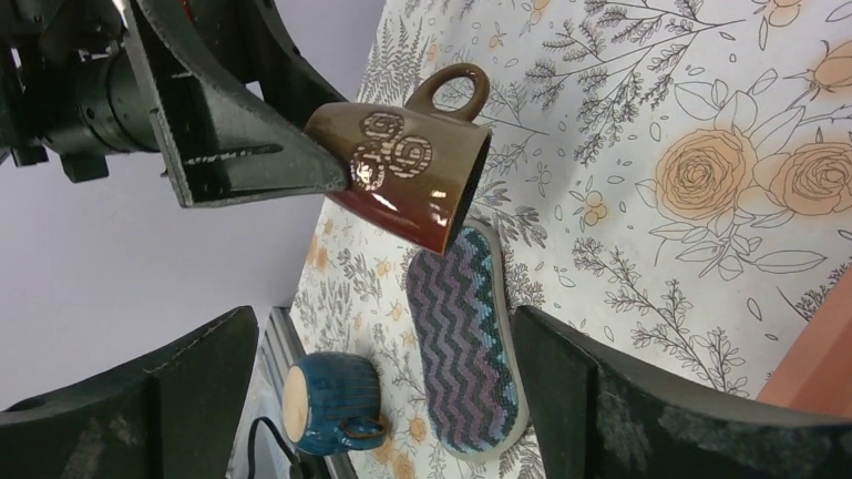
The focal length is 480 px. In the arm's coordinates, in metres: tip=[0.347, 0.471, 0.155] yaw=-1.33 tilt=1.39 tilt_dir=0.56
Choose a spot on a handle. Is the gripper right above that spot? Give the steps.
Handle: pixel (465, 70)
Going straight down, the gripper lands at: (646, 348)
Error right in the picture ≈ -0.020 m
Error up in the picture ≈ 0.135 m
Picture right, in the arm's axes = (cos(yaw), sin(yaw)) = (cos(-1.33), sin(-1.33)) = (0.238, -0.971)
Picture up, in the arm's axes = (-sin(yaw), cos(yaw)) = (0.971, 0.238)
Move = error right · picture right + error up · picture up = -0.020 · (0.238, -0.971) + 0.135 · (0.971, 0.238) = (0.126, 0.052) m
New position = tip + move = (0.347, 0.471) + (0.126, 0.052) = (0.473, 0.523) m
Distance to move = √(0.126² + 0.052²) = 0.136 m
Lined up (within 0.02 m)? 0.136 ≥ 0.02, so no
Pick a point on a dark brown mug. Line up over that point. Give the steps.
Dark brown mug: pixel (412, 150)
Going straight down, the gripper lands at: (646, 348)
Error right in the picture ≈ -0.028 m
Error up in the picture ≈ 0.085 m
Picture right, in the arm's axes = (cos(yaw), sin(yaw)) = (cos(-1.33), sin(-1.33)) = (0.238, -0.971)
Picture up, in the arm's axes = (-sin(yaw), cos(yaw)) = (0.971, 0.238)
Move = error right · picture right + error up · picture up = -0.028 · (0.238, -0.971) + 0.085 · (0.971, 0.238) = (0.076, 0.047) m
New position = tip + move = (0.347, 0.471) + (0.076, 0.047) = (0.423, 0.518) m
Distance to move = √(0.076² + 0.047²) = 0.089 m
Already lined up (within 0.02 m)? 0.089 ≥ 0.02, so no
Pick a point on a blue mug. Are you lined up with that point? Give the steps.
Blue mug: pixel (331, 403)
Going straight down, the gripper lands at: (646, 348)
Error right in the picture ≈ -0.238 m
Error up in the picture ≈ -0.016 m
Picture right, in the arm's axes = (cos(yaw), sin(yaw)) = (cos(-1.33), sin(-1.33)) = (0.238, -0.971)
Picture up, in the arm's axes = (-sin(yaw), cos(yaw)) = (0.971, 0.238)
Move = error right · picture right + error up · picture up = -0.238 · (0.238, -0.971) + (-0.016) · (0.971, 0.238) = (-0.072, 0.227) m
New position = tip + move = (0.347, 0.471) + (-0.072, 0.227) = (0.275, 0.698) m
Distance to move = √((-0.072)² + 0.227²) = 0.238 m
Lined up (within 0.02 m)? 0.238 ≥ 0.02, so no
